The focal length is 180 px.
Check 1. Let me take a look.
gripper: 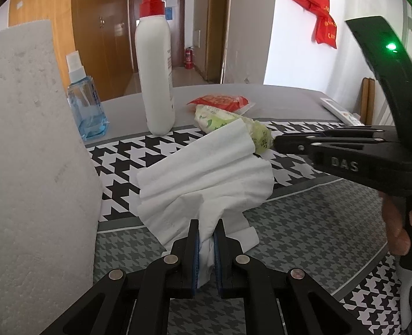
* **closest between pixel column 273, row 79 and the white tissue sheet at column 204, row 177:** white tissue sheet at column 204, row 177
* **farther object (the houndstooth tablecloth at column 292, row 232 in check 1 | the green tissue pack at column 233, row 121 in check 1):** green tissue pack
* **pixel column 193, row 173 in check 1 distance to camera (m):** 0.149
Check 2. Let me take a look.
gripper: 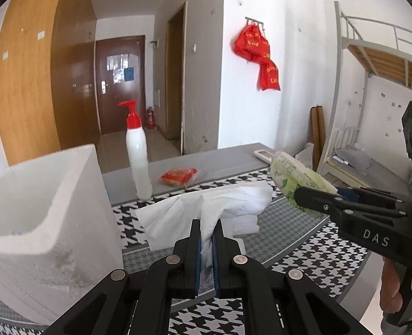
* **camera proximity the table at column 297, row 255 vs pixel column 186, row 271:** pixel column 186, row 271
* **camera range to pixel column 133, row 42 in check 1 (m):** 2.574
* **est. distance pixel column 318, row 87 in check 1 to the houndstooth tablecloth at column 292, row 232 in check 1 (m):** 1.633
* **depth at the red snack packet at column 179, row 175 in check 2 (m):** 0.403
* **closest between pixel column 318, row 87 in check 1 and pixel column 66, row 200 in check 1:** pixel column 66, row 200 in check 1
